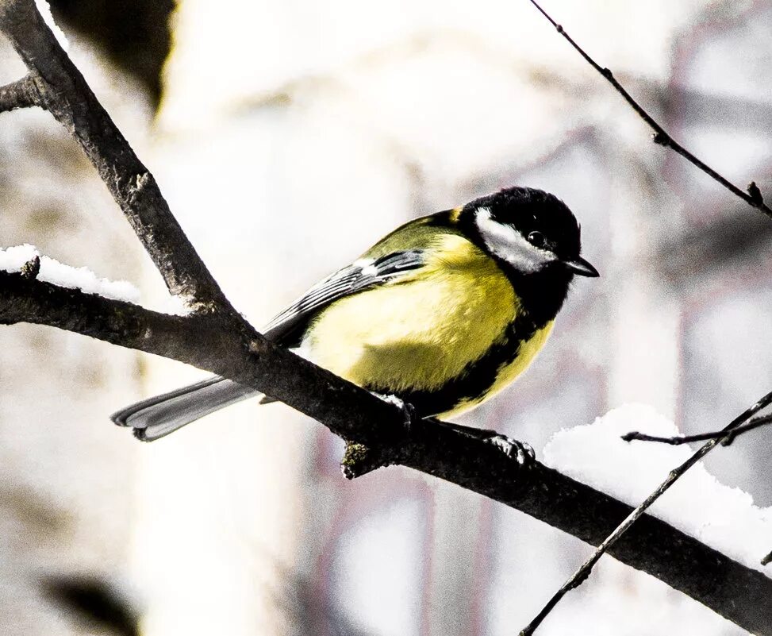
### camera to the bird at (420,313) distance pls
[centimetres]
30.2

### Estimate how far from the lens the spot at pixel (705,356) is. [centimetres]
32.6

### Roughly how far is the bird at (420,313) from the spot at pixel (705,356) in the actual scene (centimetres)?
7.9

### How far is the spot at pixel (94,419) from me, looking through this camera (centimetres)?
37.3

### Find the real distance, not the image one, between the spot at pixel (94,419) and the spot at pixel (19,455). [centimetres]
2.4

